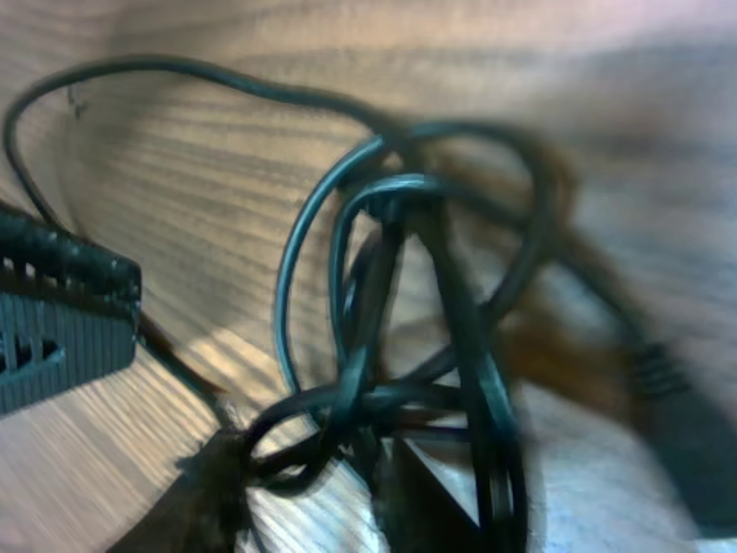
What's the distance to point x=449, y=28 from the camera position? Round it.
approx. 5 inches
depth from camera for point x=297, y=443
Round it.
approx. 6 inches
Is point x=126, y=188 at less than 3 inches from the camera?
no
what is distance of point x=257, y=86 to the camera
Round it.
approx. 6 inches
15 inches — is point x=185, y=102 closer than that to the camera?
yes
